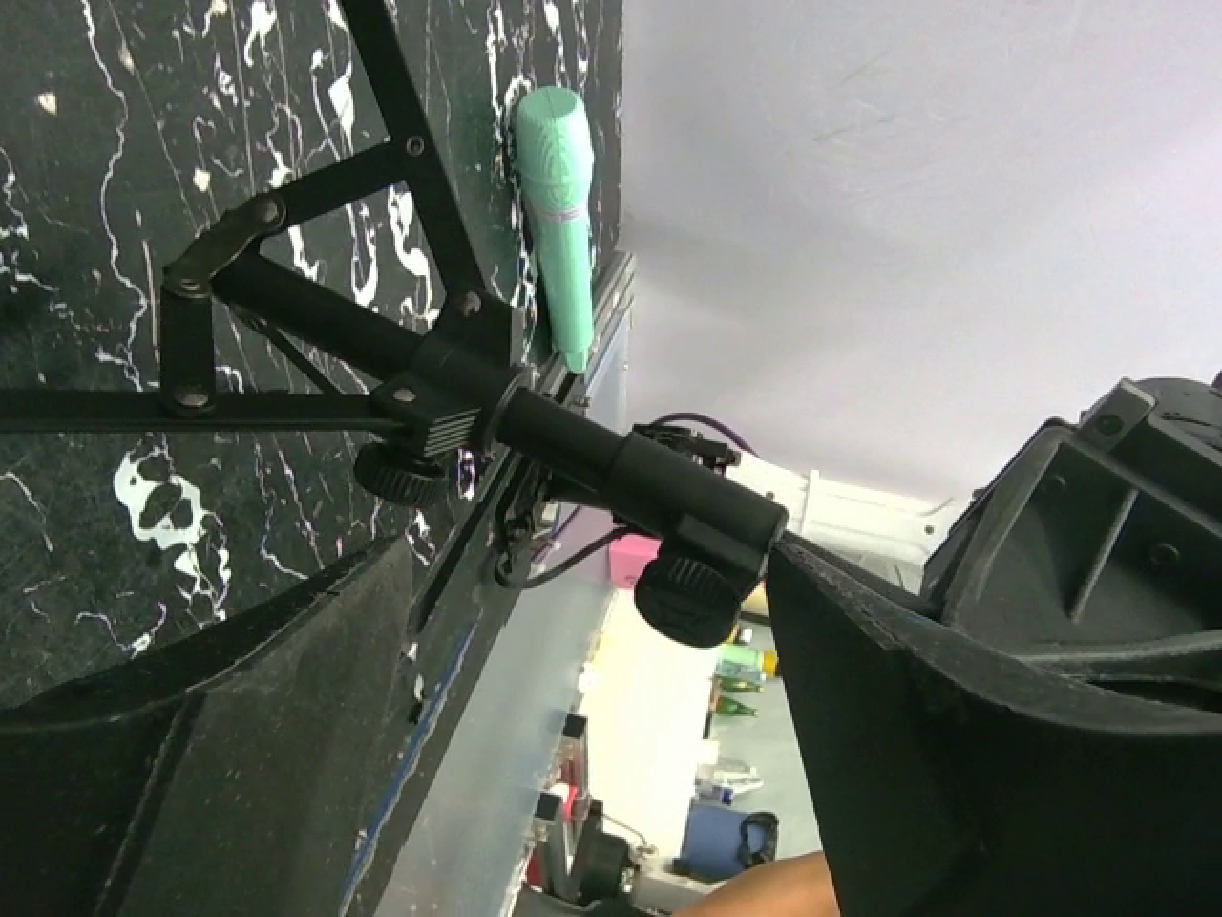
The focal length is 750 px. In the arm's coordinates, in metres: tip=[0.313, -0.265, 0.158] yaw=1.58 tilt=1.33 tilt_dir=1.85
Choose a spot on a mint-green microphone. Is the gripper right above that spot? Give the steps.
Mint-green microphone: at (548, 119)
Spot straight below the gripper: (13, 453)
Offset right in the image ≈ 0.318 m
Offset up in the image ≈ 0.020 m
Image right, in the arm's axes = (cos(yaw), sin(yaw)) = (cos(1.58), sin(1.58)) = (-0.009, 1.000)
Image up, in the arm's axes = (-sin(yaw), cos(yaw)) = (-1.000, -0.009)
Move = offset right × image right + offset up × image up = 0.318 × (-0.009, 1.000) + 0.020 × (-1.000, -0.009) = (-0.023, 0.318) m
Goal = tip + move = (0.313, -0.265) + (-0.023, 0.318) = (0.290, 0.053) m
Distance to move = √((-0.023)² + 0.318²) = 0.319 m
Lined up (within 0.02 m)? 0.319 ≥ 0.02, so no
